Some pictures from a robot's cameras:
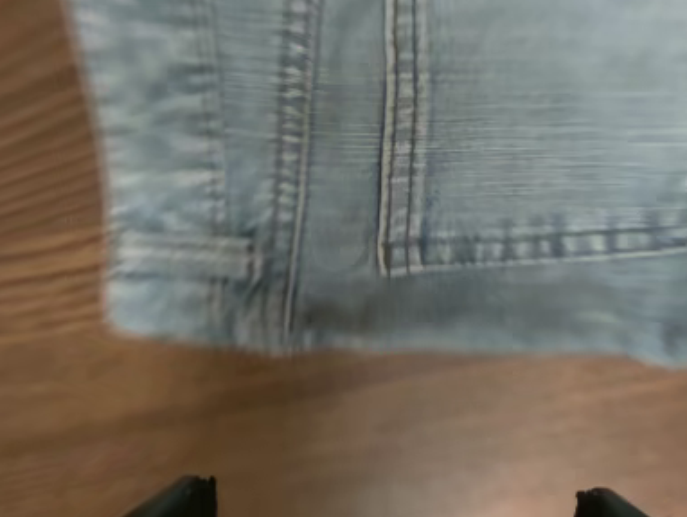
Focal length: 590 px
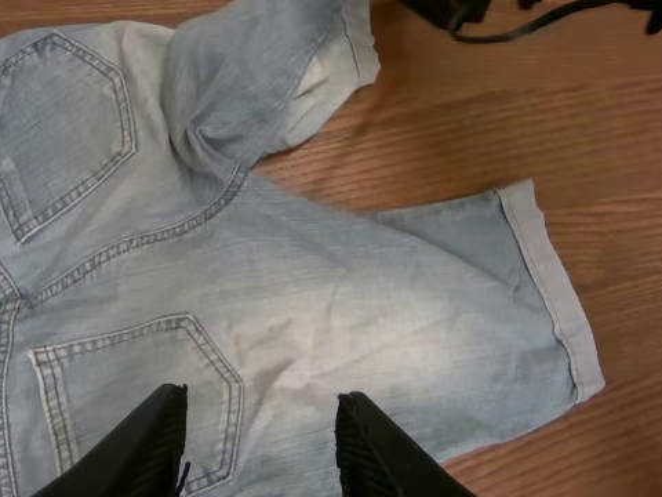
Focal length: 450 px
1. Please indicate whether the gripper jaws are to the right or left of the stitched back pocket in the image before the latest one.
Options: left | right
left
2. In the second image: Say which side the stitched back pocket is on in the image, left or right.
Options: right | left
left
